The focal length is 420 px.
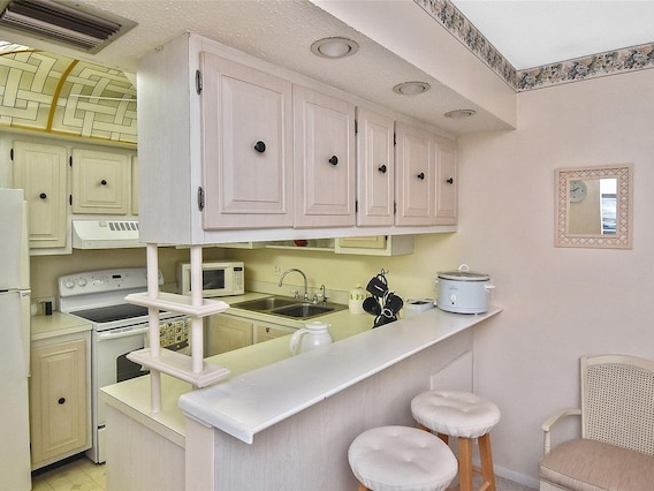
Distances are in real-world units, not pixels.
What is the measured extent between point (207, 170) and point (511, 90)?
1.95 metres

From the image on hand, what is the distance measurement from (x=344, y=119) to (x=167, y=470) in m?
1.49

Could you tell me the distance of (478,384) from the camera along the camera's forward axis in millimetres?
2700

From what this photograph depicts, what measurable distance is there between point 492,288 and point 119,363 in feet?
8.34

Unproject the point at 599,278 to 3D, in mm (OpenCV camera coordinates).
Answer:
(1487, 179, 2254)

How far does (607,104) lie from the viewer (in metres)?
2.20

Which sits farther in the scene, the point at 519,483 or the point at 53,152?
the point at 53,152

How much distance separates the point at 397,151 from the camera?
2.11 metres

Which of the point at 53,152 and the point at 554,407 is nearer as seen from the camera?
the point at 554,407

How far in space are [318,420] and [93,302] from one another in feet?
8.51

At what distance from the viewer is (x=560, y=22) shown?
184 cm

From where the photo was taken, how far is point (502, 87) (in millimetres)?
2288

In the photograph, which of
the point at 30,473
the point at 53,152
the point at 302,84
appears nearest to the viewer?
the point at 302,84

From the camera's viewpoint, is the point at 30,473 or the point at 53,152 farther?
the point at 53,152

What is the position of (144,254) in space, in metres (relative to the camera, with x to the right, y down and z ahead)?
(-1.66, 0.08, 3.88)

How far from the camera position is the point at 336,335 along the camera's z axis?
2.65 metres

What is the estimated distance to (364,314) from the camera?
320 centimetres

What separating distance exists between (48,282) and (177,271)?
1.08 meters

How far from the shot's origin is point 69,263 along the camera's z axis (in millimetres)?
3408

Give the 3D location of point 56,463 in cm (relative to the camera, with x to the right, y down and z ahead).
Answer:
(-180, 146, 286)

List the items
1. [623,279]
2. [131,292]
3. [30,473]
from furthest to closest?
[131,292]
[30,473]
[623,279]

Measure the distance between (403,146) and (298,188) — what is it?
2.72 feet

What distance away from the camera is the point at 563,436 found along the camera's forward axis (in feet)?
7.75
